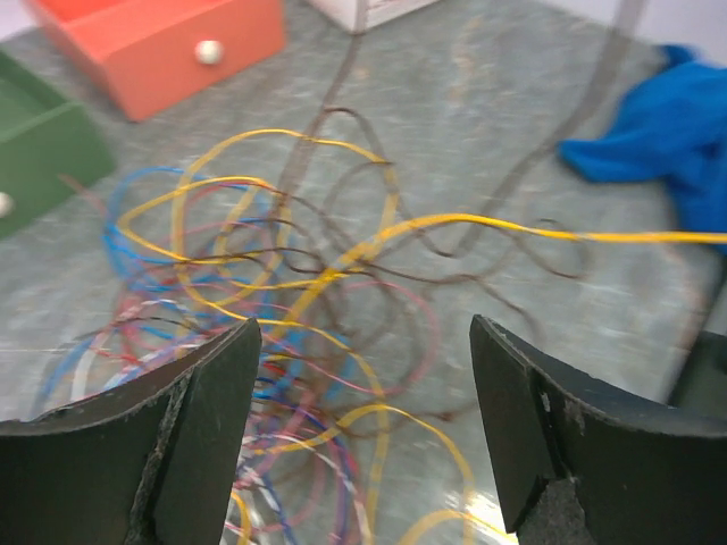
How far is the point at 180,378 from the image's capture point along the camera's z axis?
3.61 inches

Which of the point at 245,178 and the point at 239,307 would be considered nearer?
the point at 239,307

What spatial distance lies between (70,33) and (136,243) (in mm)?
207

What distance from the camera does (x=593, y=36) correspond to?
515 mm

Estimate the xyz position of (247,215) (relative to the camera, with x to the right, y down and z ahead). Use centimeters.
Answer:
(-9.9, -4.8, 35.9)

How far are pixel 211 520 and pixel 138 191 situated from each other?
0.335m

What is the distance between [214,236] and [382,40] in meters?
0.309

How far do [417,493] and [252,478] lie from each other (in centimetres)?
9.4

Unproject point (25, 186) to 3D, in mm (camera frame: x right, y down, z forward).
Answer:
(-258, -65, 329)

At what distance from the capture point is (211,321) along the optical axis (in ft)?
1.000

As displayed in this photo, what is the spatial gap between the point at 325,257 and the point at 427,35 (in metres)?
0.324

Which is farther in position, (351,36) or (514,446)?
(351,36)

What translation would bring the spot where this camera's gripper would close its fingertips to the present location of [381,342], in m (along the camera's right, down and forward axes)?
(0.009, 0.028, 0.154)

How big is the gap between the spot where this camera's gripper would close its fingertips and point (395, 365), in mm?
152

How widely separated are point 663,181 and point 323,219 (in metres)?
0.302

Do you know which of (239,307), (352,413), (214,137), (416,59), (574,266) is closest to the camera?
(352,413)

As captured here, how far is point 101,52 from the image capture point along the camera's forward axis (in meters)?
0.467

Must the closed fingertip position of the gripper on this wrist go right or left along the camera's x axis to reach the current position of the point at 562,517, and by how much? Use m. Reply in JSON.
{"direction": "right", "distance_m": 0.036}

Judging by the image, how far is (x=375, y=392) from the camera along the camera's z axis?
28.4cm

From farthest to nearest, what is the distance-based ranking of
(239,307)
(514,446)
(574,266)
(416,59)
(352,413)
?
(416,59)
(574,266)
(239,307)
(352,413)
(514,446)

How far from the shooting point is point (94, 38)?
47.9 centimetres

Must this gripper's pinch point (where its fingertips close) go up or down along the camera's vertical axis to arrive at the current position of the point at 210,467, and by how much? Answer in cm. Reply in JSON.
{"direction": "down", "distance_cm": 2.6}

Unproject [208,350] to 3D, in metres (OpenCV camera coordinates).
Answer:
(-0.041, 0.019, 0.112)

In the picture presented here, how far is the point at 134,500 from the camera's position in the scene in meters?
0.069

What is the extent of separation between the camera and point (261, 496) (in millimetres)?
247

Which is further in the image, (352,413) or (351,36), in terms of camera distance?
(351,36)

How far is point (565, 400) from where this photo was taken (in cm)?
7.9
